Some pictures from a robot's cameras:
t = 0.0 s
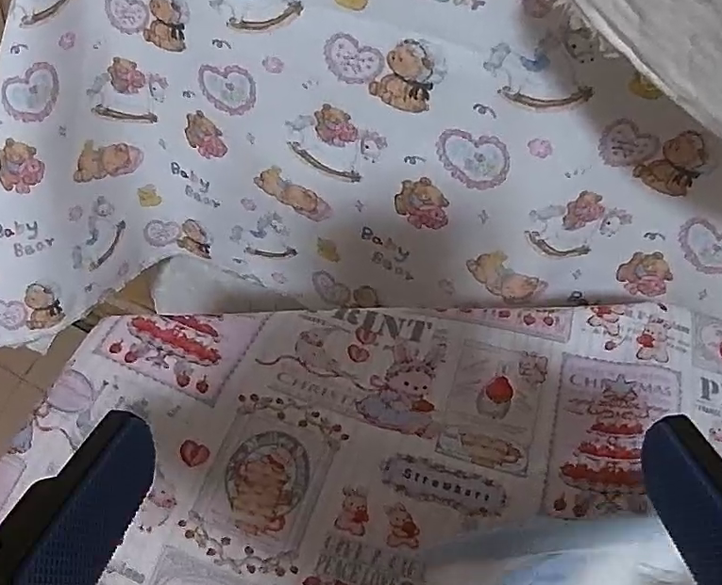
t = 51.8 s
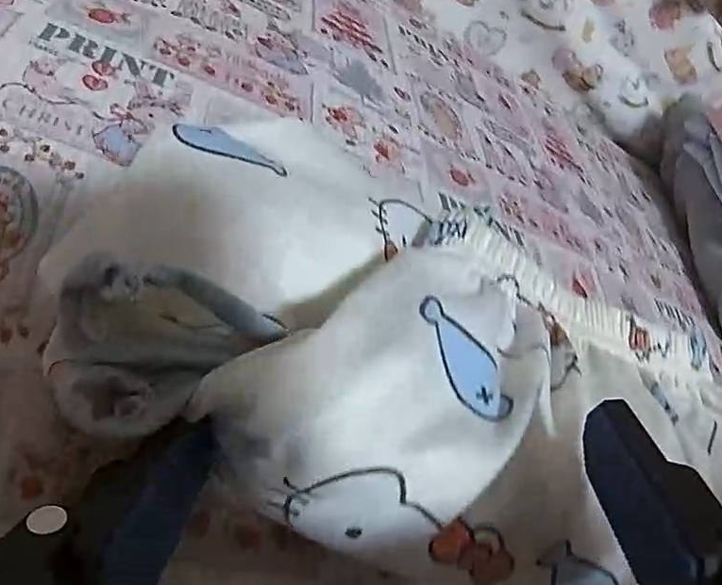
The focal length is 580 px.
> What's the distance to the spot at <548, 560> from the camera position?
About 12.0 cm.
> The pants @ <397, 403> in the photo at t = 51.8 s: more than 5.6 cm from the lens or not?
Yep.
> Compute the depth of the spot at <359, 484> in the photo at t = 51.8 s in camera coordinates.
About 10.3 cm.
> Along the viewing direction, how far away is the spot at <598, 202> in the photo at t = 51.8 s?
About 36.4 cm.
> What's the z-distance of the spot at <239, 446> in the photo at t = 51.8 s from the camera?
About 10.1 cm.
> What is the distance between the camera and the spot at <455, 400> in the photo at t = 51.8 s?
About 11.5 cm.
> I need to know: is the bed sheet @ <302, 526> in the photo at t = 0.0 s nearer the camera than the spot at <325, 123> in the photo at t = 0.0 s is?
Yep.
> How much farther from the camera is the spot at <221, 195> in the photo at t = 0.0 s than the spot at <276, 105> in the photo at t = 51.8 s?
12.9 cm.
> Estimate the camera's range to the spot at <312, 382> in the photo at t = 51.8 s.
About 10.3 cm.
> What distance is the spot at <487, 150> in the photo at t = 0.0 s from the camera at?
About 25.0 cm.
